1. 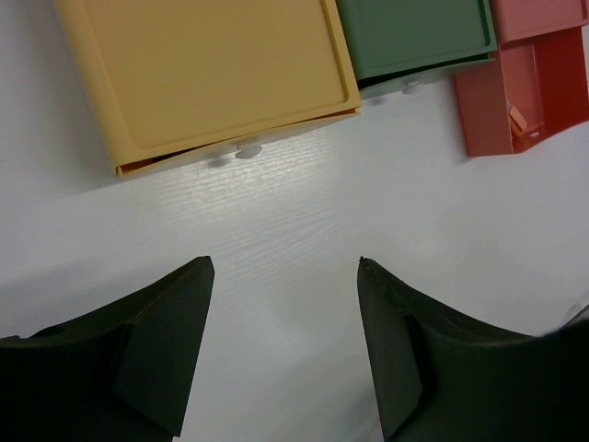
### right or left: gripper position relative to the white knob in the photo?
left

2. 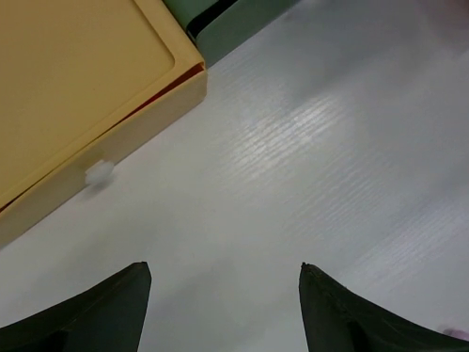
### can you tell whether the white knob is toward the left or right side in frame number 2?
left

